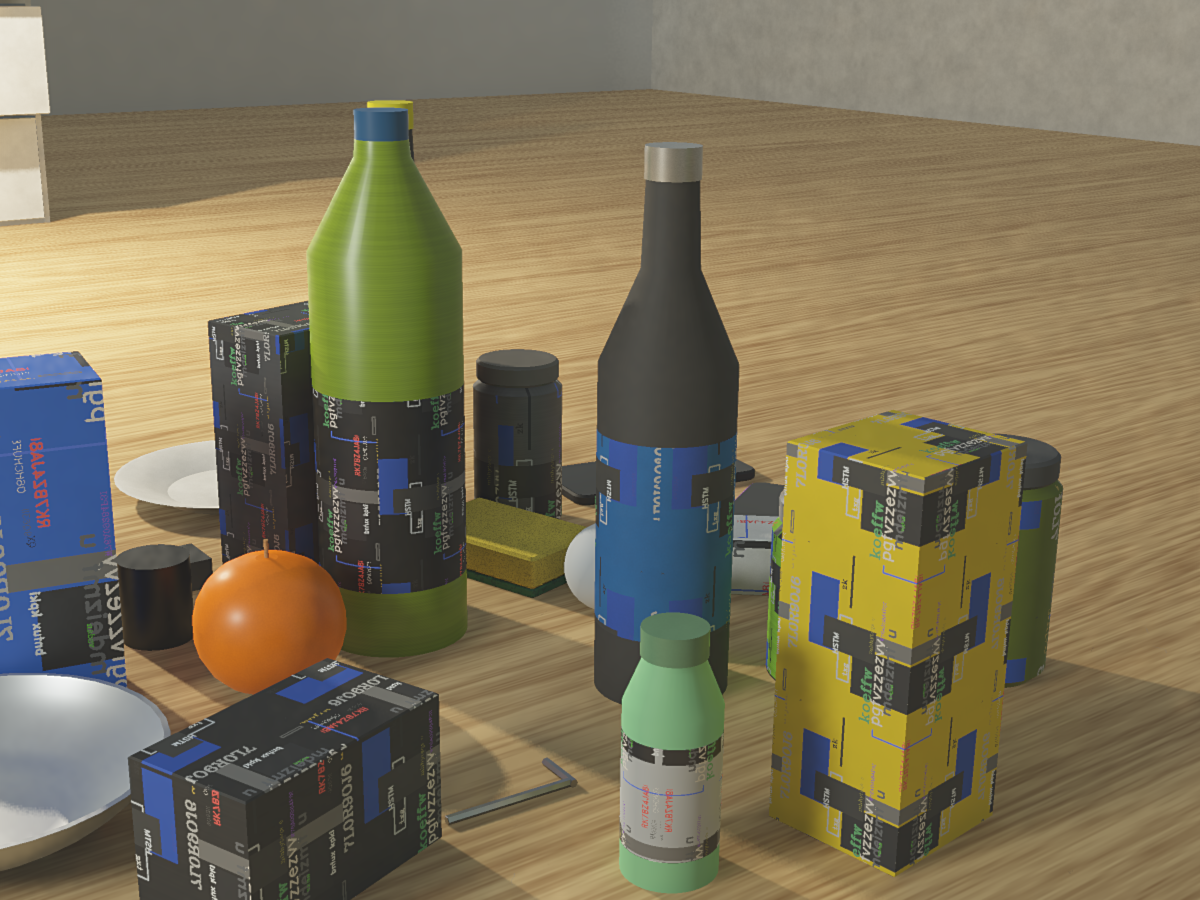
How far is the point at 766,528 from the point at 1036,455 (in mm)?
214

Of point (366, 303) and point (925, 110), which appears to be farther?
point (925, 110)

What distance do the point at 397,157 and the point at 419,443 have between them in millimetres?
159

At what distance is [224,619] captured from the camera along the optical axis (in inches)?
32.94

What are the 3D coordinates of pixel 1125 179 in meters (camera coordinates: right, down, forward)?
(1.044, -0.538, 3.137)

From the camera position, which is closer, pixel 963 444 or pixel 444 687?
pixel 963 444

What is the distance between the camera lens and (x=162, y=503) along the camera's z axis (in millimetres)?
1131

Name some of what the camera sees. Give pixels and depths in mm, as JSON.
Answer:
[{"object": "bottle", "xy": [665, 437], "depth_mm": 816}, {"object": "box", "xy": [291, 791], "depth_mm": 637}]

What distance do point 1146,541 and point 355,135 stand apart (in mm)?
632

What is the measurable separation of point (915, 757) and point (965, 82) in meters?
3.879

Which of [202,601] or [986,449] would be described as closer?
[986,449]

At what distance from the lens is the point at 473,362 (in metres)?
1.618

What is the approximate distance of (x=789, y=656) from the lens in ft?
2.377

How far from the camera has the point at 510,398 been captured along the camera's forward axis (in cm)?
109.4

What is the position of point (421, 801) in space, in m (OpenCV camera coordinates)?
(-0.081, 0.159, 0.714)

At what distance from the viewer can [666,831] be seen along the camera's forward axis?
68.3 centimetres

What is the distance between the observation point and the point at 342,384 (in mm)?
881

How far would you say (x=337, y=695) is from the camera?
2.320 ft
